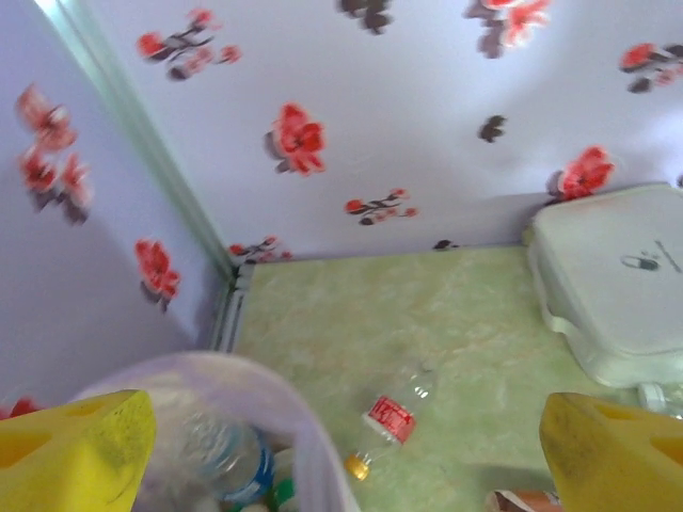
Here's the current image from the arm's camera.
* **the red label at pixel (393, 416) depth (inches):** 19.9
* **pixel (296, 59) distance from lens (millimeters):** 498
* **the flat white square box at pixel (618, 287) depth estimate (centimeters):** 52.5
